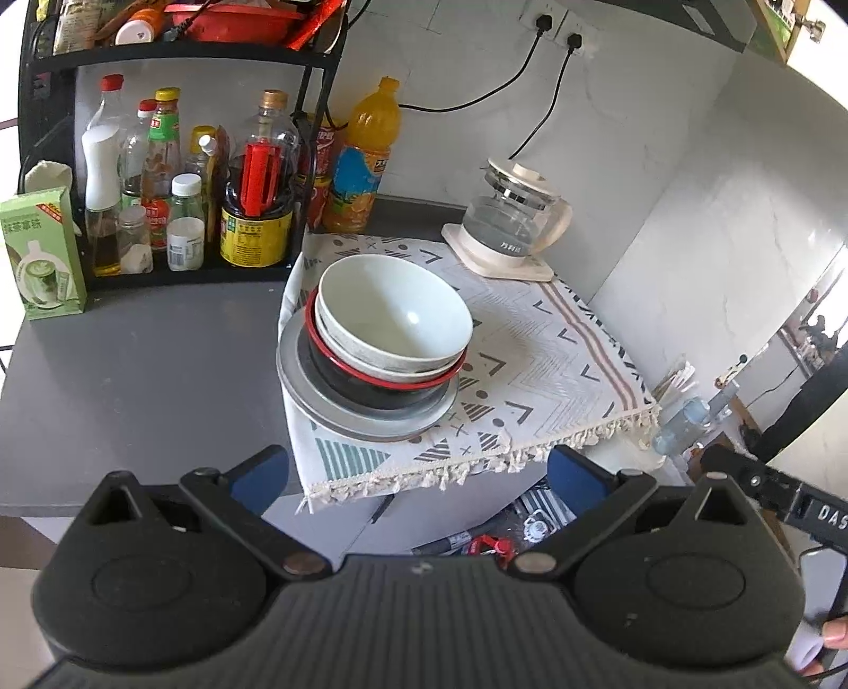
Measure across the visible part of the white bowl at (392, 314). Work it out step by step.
Actual size ~ 15.4 cm
Edge pixels: (320, 281), (464, 347)
Size in pixels = sqrt((464 - 320)**2 + (347 - 281)**2) = 158 px
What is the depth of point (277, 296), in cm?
52.2
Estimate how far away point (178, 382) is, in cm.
37.9
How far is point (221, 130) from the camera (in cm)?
42.1
